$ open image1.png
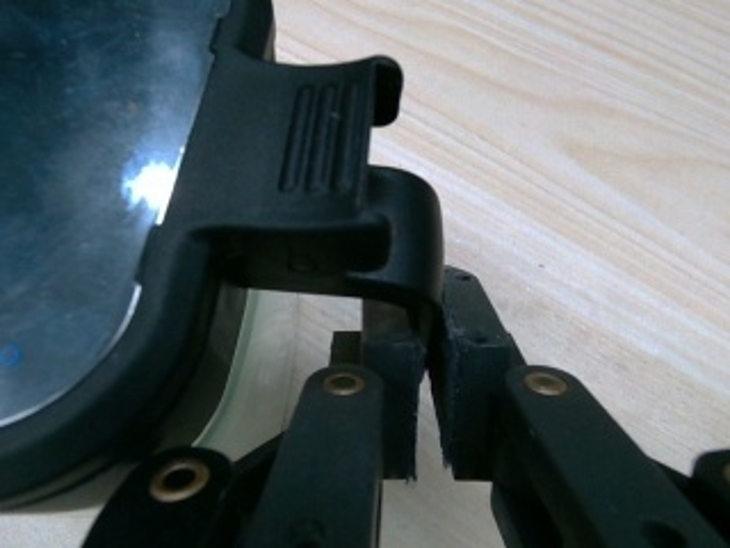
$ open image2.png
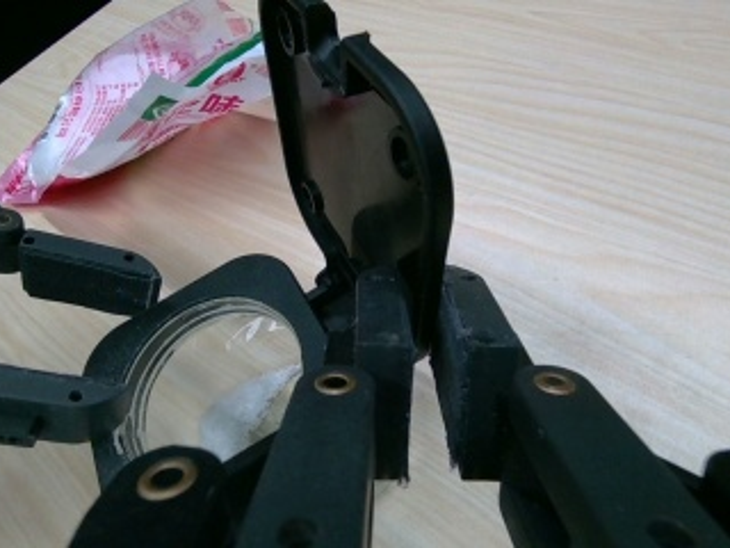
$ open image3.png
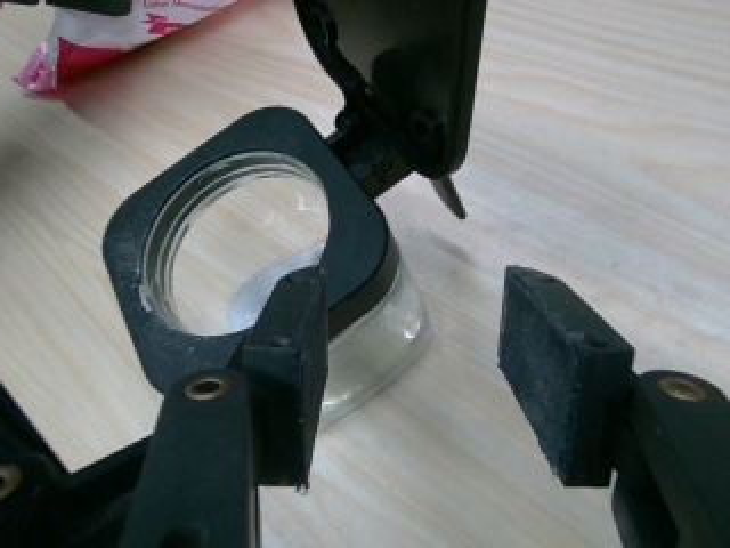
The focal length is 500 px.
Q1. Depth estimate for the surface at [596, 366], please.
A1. The camera is 7.1 cm from the surface at [596, 366].

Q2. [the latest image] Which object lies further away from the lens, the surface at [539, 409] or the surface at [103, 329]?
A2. The surface at [103, 329] sits farther back.

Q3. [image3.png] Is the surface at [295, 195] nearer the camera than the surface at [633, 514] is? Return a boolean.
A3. false

